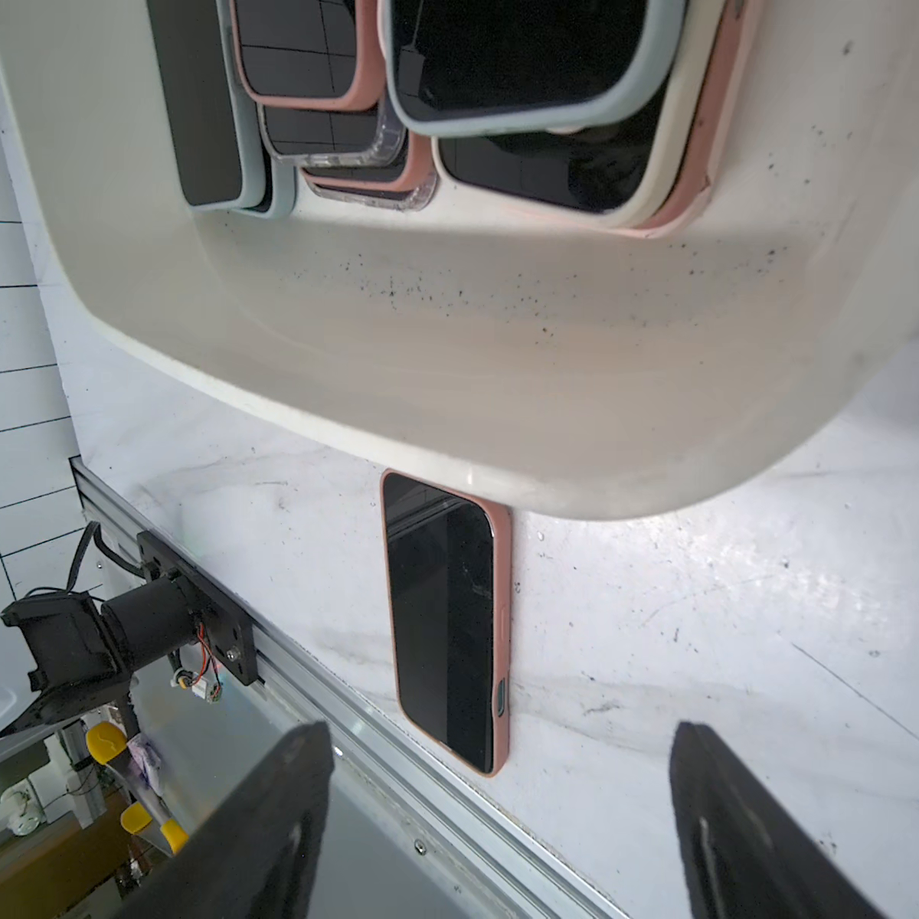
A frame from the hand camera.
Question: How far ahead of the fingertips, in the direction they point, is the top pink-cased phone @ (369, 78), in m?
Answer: Estimated 0.135 meters.

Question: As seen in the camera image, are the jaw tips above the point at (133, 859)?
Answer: Yes.

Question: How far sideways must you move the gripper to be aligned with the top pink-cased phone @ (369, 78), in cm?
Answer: 4.4 centimeters to the left, more or less.

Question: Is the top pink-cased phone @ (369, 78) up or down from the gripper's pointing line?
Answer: Move the gripper up.

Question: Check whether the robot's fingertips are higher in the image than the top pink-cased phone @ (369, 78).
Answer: No.

